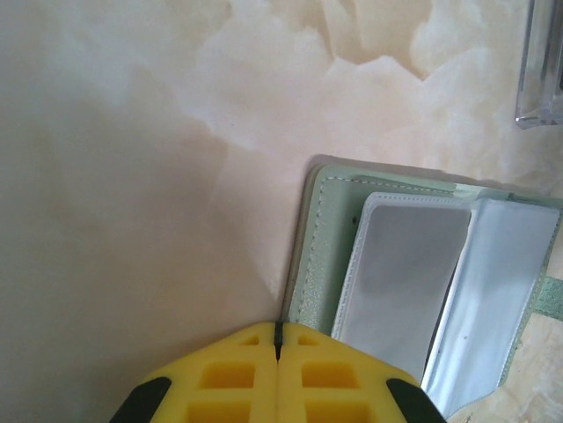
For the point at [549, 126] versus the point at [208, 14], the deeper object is the point at [549, 126].
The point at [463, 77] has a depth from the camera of 4.3 inches.
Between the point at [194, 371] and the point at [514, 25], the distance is 5.6 inches.
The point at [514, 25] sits 4.6 inches from the camera.
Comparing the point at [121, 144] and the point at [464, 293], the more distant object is the point at [464, 293].
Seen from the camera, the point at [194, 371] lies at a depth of 2.6 inches.
